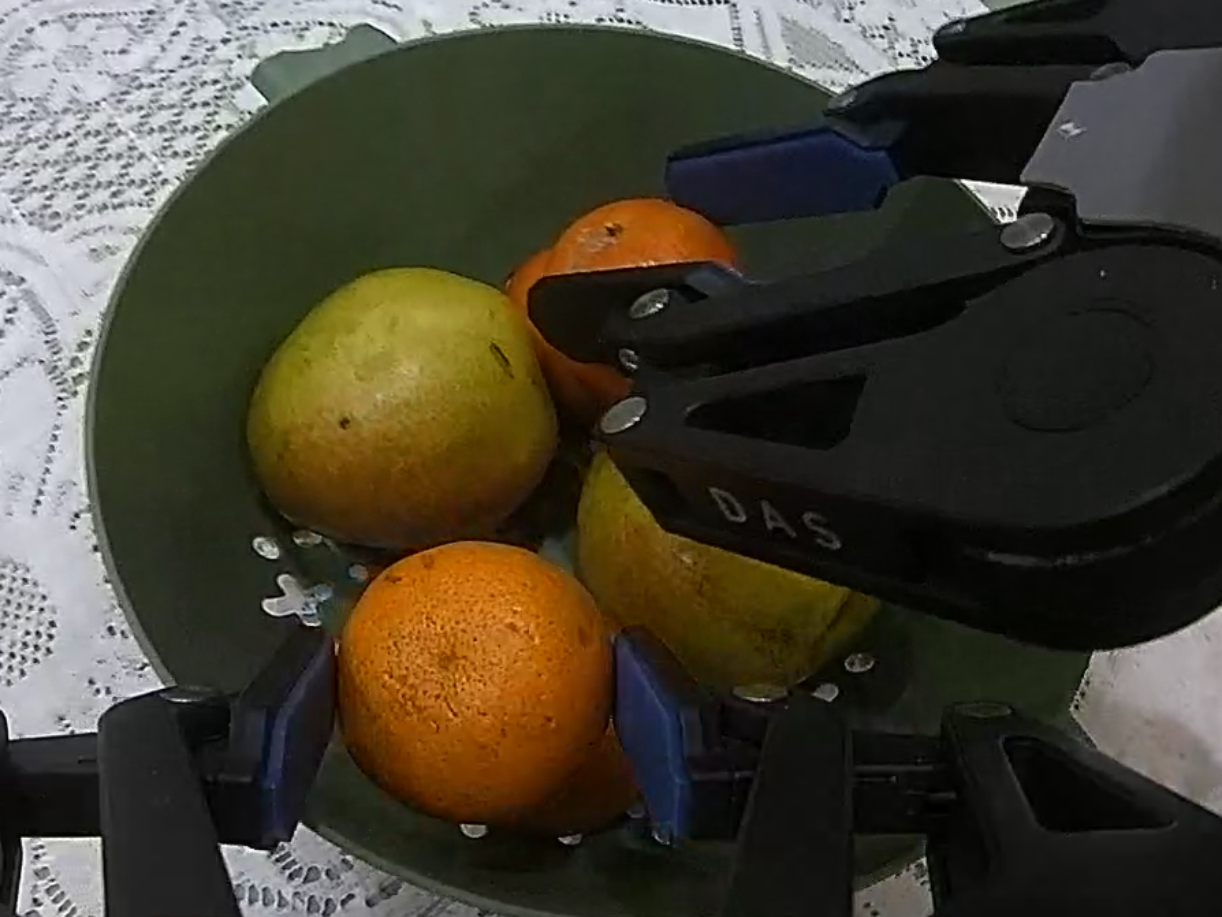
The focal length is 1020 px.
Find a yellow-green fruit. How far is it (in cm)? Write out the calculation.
Pixel: (398, 413)
Endpoints: (248, 433), (545, 385)
Size in the image = √((545 - 248)² + (433 - 385)²) = 301 px
Real size ≈ 6.4 cm
Distance = focal length · real size / size in the image = 1020 · 6.4 / 301 = 21.7 cm
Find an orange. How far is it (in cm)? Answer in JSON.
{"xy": [474, 653], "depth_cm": 13.8}
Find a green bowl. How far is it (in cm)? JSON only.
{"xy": [459, 148], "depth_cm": 24.1}
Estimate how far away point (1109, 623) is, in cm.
7.9
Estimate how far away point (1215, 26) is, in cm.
11.8
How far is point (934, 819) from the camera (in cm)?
8.8
